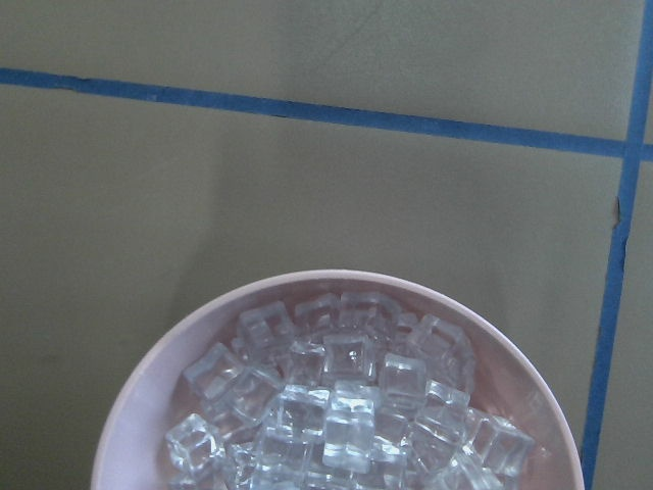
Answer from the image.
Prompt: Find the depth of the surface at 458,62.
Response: I'd say 11.2 inches.

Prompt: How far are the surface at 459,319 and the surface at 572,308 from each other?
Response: Around 4.9 inches, point to point.

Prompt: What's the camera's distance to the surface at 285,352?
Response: Depth: 9.5 inches.

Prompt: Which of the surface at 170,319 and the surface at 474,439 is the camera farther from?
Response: Probably the surface at 170,319.

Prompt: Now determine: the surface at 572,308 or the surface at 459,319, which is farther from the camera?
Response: The surface at 572,308 is deeper.

